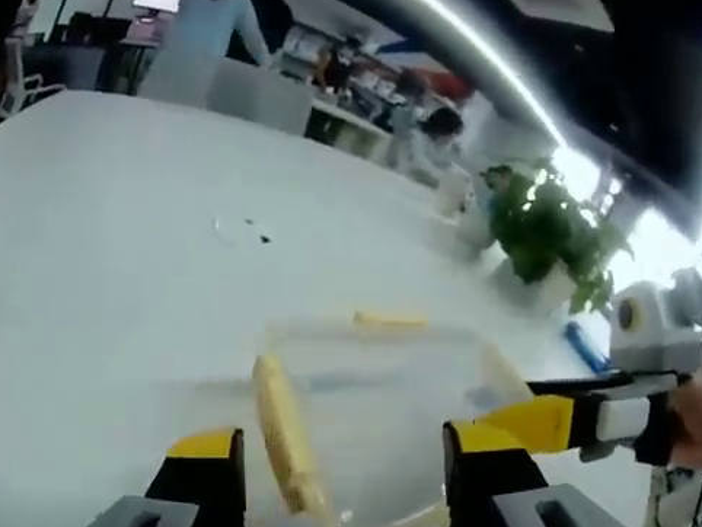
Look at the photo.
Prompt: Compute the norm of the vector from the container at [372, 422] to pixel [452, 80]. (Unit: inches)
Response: Around 232.7 inches

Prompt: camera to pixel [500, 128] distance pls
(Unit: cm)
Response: Around 495.6 centimetres

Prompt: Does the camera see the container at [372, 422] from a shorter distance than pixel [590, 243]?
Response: Yes

